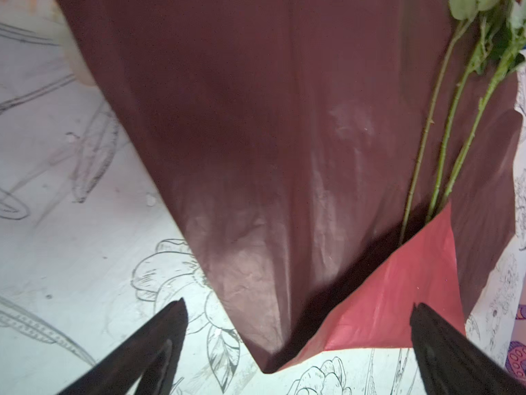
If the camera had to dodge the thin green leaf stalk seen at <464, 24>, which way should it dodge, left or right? Left
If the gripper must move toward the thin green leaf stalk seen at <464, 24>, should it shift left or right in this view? Right
